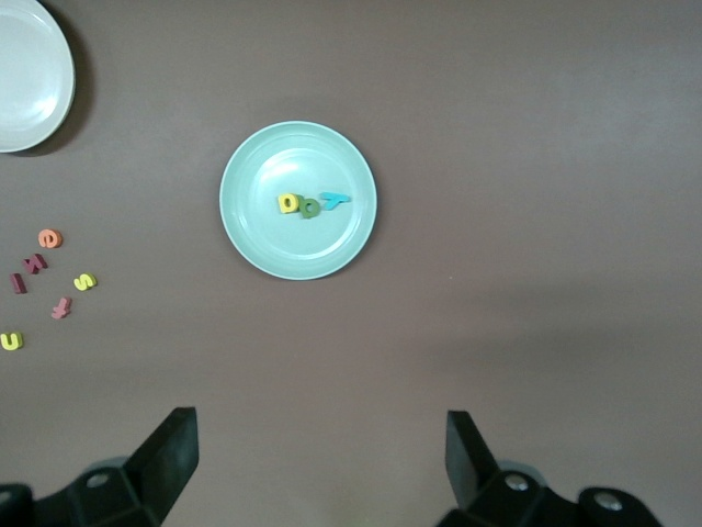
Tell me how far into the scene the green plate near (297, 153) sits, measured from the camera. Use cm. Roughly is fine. Around 55 cm
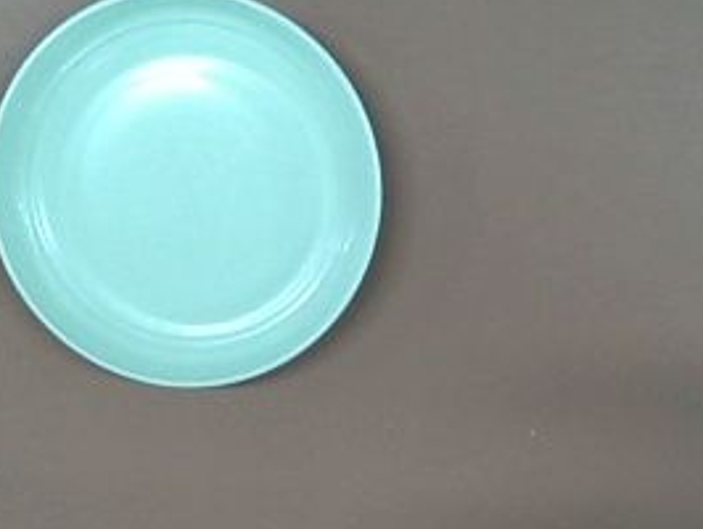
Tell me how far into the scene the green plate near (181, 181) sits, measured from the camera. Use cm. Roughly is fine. Around 54 cm
